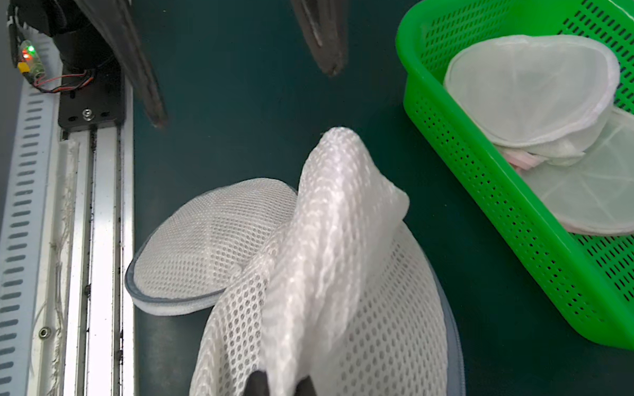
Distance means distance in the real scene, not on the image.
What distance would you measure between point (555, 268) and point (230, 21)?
1.521 feet

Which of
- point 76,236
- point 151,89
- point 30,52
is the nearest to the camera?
point 151,89

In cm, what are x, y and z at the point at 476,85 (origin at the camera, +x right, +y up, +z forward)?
(18.2, 12.3, 44.3)

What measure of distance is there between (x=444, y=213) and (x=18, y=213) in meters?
0.455

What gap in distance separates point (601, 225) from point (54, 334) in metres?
0.535

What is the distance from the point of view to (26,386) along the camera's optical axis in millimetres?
277

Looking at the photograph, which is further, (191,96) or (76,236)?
(191,96)

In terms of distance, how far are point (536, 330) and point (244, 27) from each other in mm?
474

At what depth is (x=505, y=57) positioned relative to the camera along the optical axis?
0.460 metres

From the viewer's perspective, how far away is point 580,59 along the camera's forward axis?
0.416m

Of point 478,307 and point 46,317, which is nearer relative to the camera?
point 46,317

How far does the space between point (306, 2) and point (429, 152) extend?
31.3 centimetres

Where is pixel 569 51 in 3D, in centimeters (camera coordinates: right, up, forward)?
(27.3, 15.1, 42.8)

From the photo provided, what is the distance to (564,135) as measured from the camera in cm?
37.9

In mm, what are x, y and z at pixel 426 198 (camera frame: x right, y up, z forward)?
(118, 0, 415)

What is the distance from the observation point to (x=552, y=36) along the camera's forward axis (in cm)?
44.2

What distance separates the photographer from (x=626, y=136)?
1.387ft

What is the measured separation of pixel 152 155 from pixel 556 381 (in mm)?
450

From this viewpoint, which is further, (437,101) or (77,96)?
(77,96)

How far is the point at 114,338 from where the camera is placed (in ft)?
1.003

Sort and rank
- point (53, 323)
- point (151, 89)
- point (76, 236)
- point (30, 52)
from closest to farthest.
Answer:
point (151, 89), point (53, 323), point (76, 236), point (30, 52)

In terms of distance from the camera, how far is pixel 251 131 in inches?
16.50

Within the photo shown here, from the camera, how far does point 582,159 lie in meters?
0.415
